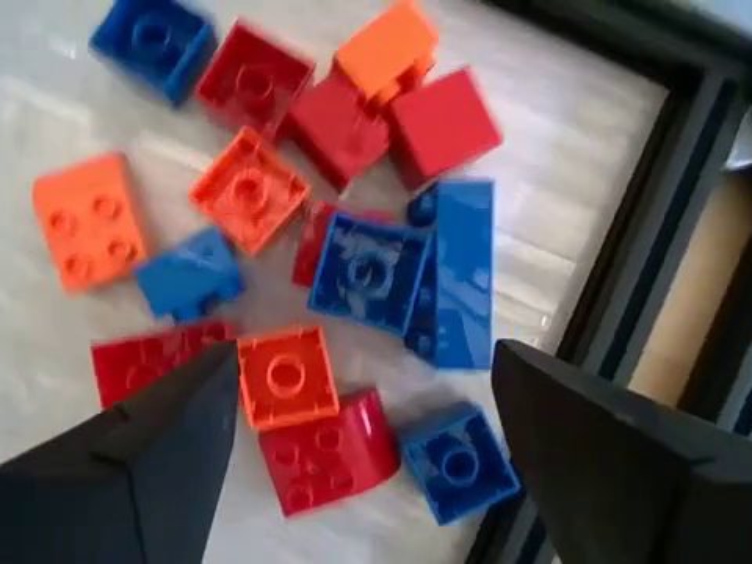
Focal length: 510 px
To line up with the small blue block @ (x=455, y=456), should the gripper head left or head right?

right

To drag the black frame rail @ (x=726, y=72) across to the small blue block @ (x=455, y=456), does it go up or down in the image?

down

Measured against the small blue brick @ (x=367, y=281), does the black frame rail @ (x=726, y=72) sit left or right in the frame?

right

